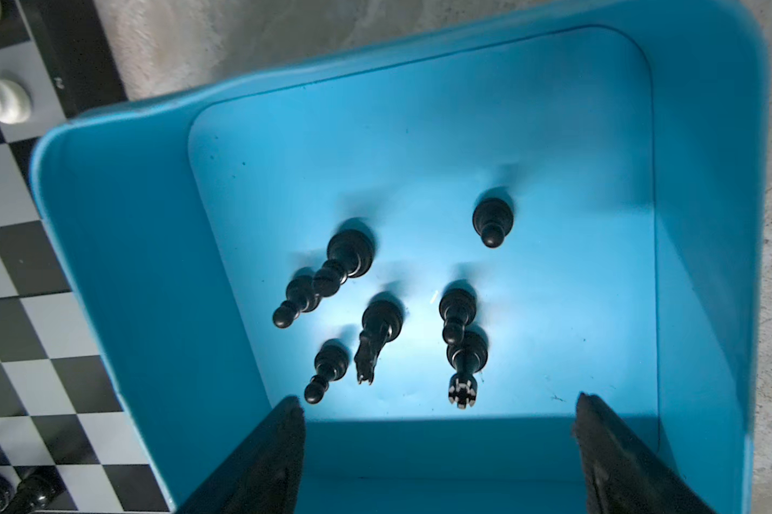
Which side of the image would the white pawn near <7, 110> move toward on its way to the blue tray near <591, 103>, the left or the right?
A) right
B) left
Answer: A
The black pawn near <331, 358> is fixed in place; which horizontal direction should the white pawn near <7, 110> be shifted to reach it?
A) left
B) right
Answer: B
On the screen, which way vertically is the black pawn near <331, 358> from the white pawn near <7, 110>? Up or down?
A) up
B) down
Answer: B
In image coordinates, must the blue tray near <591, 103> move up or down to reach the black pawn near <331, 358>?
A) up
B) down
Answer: B
